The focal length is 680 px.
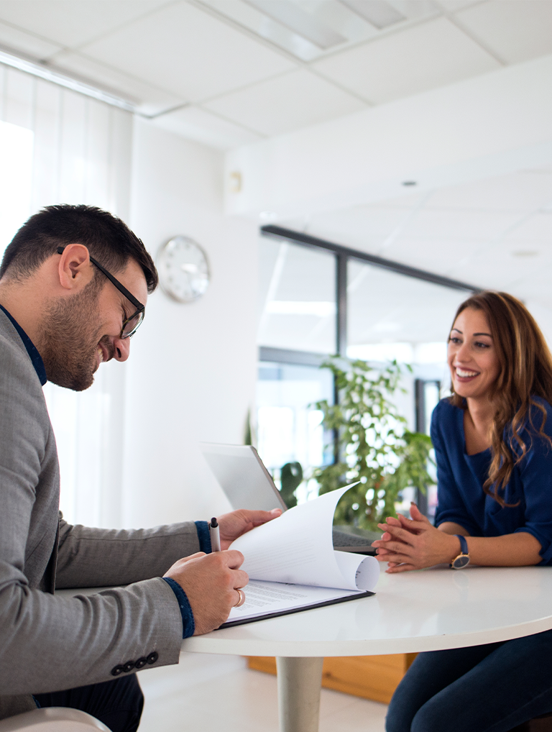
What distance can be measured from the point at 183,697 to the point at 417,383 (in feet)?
19.1

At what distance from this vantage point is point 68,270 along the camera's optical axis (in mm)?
1206

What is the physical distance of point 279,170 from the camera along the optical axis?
4062 millimetres

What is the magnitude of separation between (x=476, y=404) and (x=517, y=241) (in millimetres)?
4263

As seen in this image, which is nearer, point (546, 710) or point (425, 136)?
point (546, 710)

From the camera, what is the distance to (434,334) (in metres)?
8.61

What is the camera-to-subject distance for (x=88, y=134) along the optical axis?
3527 mm

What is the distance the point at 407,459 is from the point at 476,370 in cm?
296

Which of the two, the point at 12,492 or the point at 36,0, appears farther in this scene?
the point at 36,0

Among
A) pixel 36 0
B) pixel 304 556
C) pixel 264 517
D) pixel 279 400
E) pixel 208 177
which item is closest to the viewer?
pixel 304 556

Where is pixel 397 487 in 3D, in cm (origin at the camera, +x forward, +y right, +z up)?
(463, 82, -83)

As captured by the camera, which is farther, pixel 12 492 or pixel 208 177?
pixel 208 177

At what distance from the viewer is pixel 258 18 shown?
9.29 ft

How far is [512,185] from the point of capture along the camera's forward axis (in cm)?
446

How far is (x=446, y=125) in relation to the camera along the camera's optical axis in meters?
3.40

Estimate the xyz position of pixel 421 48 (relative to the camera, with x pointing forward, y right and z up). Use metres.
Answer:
(3.03, 0.65, 1.41)

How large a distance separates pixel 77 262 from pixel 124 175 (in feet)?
8.85

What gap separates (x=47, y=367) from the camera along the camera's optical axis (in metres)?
1.24

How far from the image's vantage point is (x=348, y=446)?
16.5ft

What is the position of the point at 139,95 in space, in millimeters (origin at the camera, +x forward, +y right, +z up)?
(3570, -714, 1415)

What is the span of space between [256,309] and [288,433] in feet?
4.27

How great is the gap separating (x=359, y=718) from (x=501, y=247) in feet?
14.3

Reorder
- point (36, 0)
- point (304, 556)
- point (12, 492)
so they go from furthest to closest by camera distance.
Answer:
point (36, 0), point (304, 556), point (12, 492)
